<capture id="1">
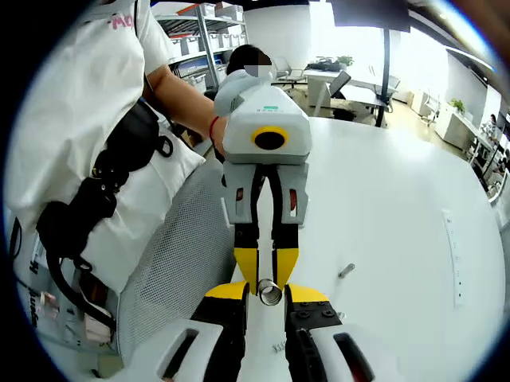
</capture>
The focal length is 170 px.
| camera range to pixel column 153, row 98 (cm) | 22.6 |
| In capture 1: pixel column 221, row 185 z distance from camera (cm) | 33.8 |
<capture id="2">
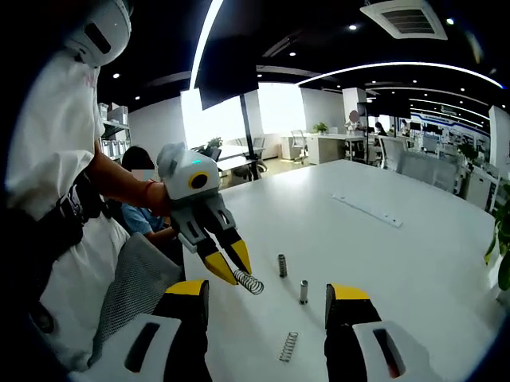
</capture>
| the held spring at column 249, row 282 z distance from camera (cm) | 17.3 |
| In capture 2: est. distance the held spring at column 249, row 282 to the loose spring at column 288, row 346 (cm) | 14.3 |
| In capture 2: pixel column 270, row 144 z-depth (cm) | 480.5 |
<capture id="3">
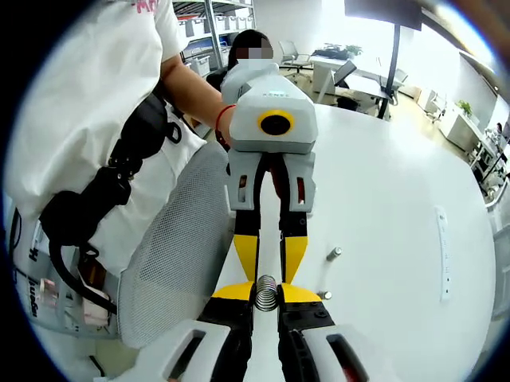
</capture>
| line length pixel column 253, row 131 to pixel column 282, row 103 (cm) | 3.4 |
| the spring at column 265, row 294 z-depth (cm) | 10.1 |
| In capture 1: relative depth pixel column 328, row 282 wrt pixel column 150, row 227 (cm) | 8.0 |
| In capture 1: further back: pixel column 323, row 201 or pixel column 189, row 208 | pixel column 323, row 201 |
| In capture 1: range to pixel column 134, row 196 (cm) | 15.6 |
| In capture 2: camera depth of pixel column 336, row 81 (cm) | 424.2 |
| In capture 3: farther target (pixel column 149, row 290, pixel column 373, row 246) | pixel column 373, row 246 |
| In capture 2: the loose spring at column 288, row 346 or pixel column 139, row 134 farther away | pixel column 139, row 134 |
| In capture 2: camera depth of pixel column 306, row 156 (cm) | 437.7 |
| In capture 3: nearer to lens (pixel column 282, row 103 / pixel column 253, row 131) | pixel column 282, row 103 |
